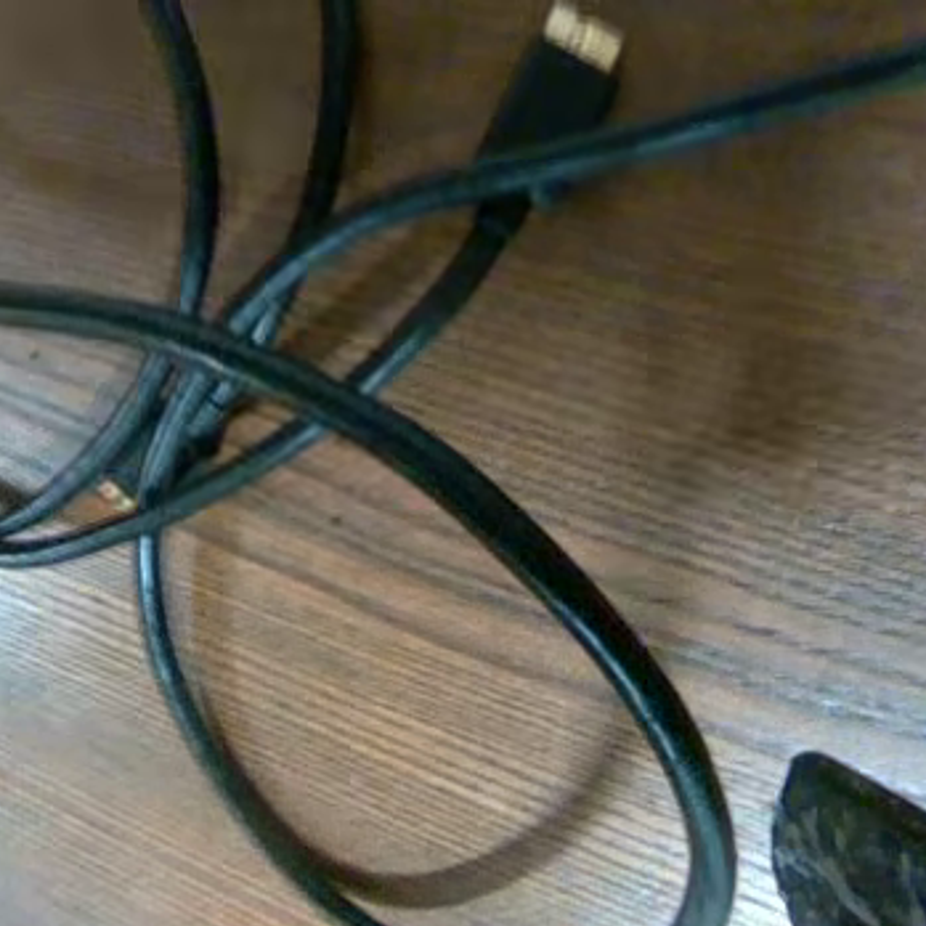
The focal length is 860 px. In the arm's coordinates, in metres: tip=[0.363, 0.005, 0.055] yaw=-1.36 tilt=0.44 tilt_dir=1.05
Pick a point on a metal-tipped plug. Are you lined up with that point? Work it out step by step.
Metal-tipped plug: at (577, 41)
Going straight down, the gripper lands at: (504, 624)
Gap right in the picture ≈ 0.010 m
Gap up in the picture ≈ 0.097 m
Picture right, in the arm's axes = (cos(yaw), sin(yaw)) = (cos(-1.36), sin(-1.36)) = (0.209, -0.978)
Picture up, in the arm's axes = (-sin(yaw), cos(yaw)) = (0.978, 0.209)
Move = gap right * picture right + gap up * picture up = 0.010 * (0.209, -0.978) + 0.097 * (0.978, 0.209) = (0.097, 0.010) m
Target = tip + move = (0.363, 0.005) + (0.097, 0.010) = (0.460, 0.015) m
Length of the move = sqrt(0.097^2 + 0.010^2) = 0.098 m
Lined up (within 0.02 m)? 0.098 >= 0.02, so no
